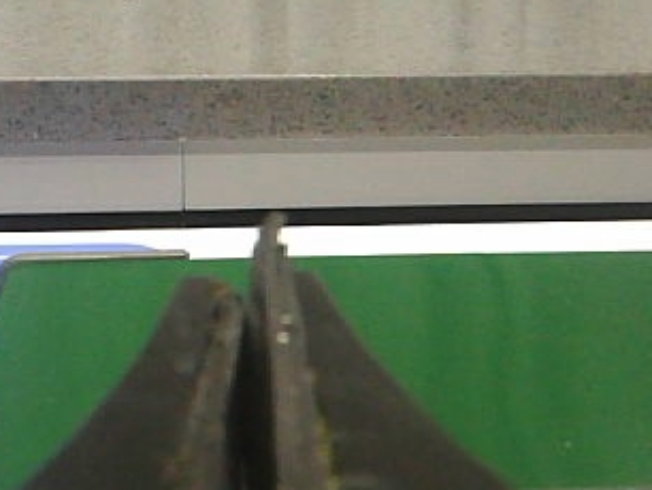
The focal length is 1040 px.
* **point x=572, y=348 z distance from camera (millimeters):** 397
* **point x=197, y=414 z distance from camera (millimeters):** 88
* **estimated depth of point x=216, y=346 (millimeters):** 102
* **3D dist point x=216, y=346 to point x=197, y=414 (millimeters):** 15
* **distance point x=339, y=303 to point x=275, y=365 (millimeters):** 323
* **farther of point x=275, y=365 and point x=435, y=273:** point x=435, y=273
